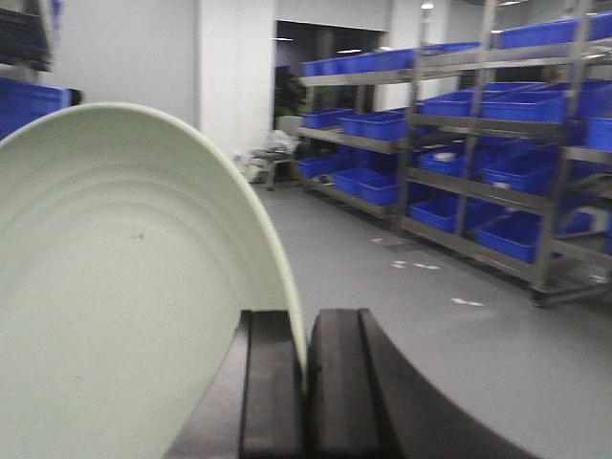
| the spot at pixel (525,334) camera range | 2.10 m |
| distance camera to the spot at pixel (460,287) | 2.58 m |
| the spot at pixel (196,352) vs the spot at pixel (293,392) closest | The spot at pixel (293,392) |
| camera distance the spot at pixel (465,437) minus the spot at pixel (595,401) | -1.64 m |
